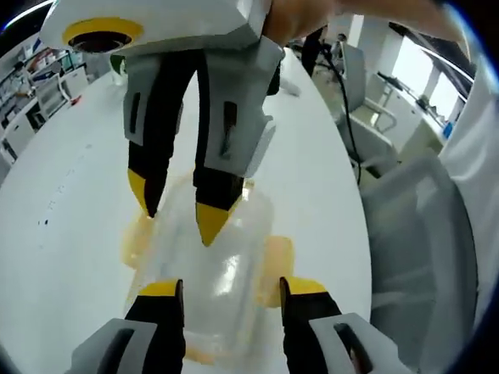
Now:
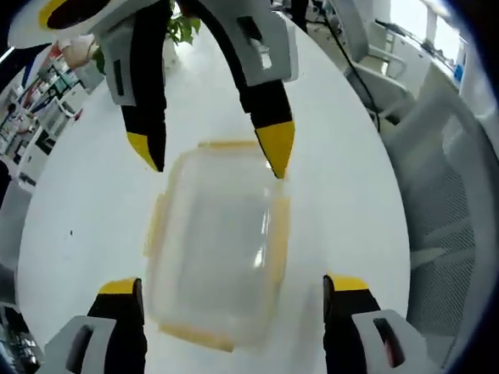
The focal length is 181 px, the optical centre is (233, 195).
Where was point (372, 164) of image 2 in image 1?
[348, 213]
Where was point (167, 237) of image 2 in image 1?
[148, 252]
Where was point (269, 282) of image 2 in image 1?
[243, 307]
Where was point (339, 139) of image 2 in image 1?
[321, 186]
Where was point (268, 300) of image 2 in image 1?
[240, 323]
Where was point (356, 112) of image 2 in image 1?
[341, 163]
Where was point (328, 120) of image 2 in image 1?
[314, 168]
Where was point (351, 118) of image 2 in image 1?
[335, 168]
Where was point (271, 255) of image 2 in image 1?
[250, 284]
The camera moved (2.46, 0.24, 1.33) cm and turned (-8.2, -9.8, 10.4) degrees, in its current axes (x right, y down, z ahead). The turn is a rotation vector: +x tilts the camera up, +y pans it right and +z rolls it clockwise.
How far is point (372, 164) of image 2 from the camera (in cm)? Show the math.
In image 1: (348, 213)
Lens distortion: too large to triangulate
Estimated depth ≈ 20.7 cm
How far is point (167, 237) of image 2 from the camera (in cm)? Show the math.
In image 1: (148, 252)
Lens distortion: too large to triangulate
Estimated depth ≈ 21.8 cm
